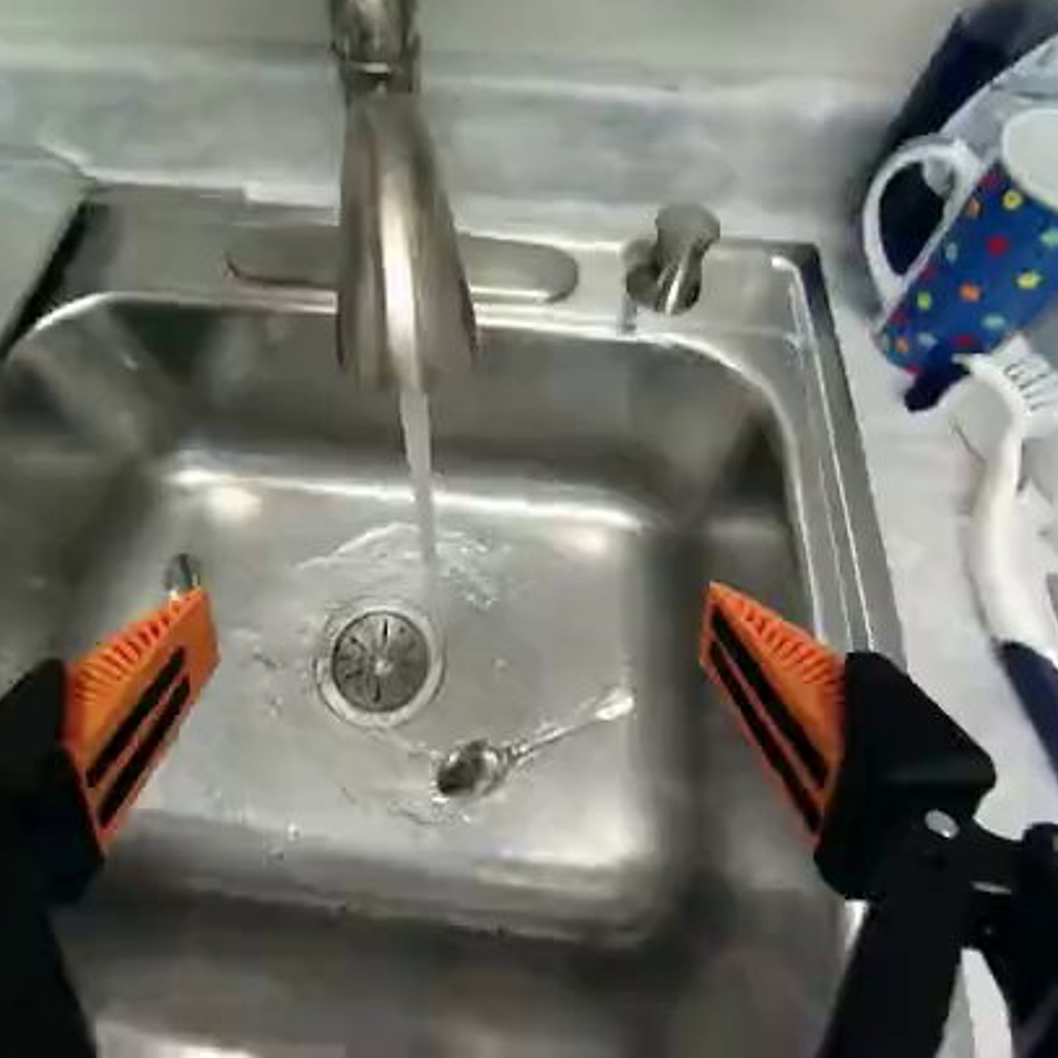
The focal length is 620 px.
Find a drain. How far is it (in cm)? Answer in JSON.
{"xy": [380, 674], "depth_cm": 54.6}
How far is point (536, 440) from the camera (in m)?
0.533
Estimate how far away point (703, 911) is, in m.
0.408
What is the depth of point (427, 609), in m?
0.565
